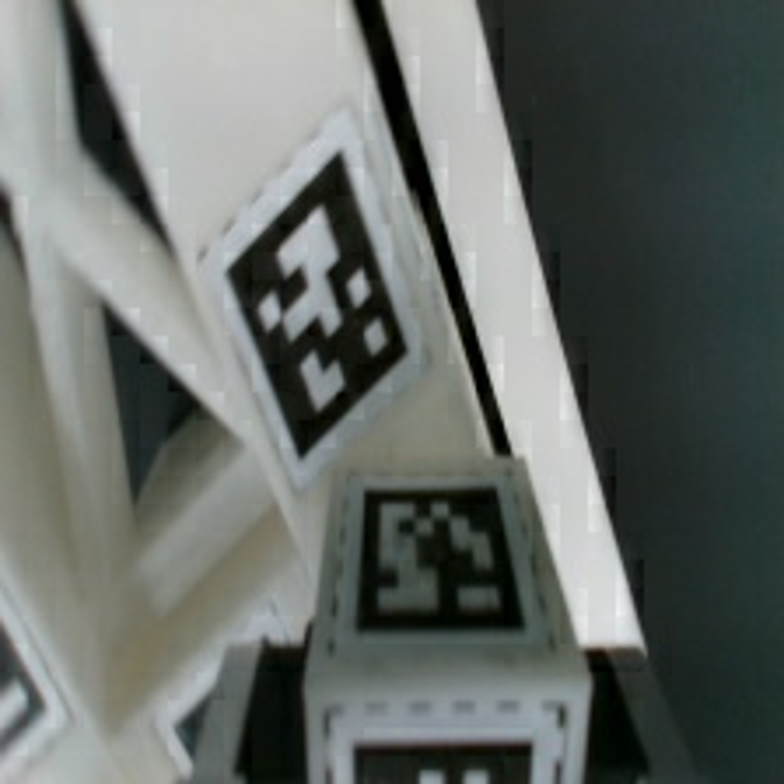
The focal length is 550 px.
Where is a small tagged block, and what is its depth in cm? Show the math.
Pixel: (421, 705)
Opposite edges: (316, 621), (568, 621)
Apparent size = 568 - 316 = 252 px
Real size ≈ 2.9 cm
Distance = focal length * real size / apparent size = 550 * 2.9 / 252 = 6.3 cm
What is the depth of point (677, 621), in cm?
21.9
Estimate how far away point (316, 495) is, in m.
0.089
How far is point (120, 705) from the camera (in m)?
0.097
